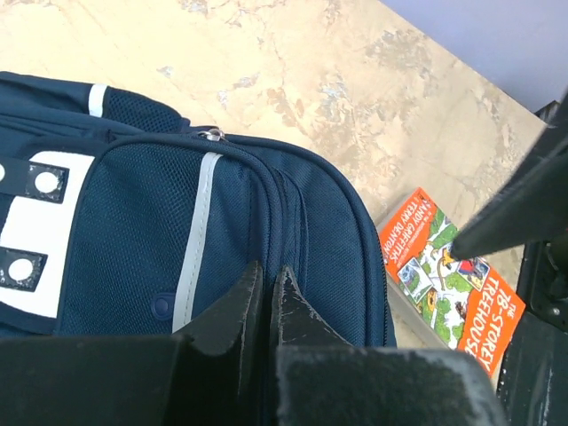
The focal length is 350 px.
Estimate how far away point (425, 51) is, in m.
0.55
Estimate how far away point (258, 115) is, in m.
0.41
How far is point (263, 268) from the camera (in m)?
0.14
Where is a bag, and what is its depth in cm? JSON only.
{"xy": [137, 212], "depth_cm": 17.4}
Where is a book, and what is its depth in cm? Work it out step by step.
Position in the image: (456, 303)
Opposite edges: (383, 222), (502, 354)
Span in the image = sqrt((502 - 383)**2 + (354 - 222)**2) = 178 px
True span ~ 20.0 cm
Depth = focal length * true span / span in the image = 350 * 20.0 / 178 = 39.3 cm
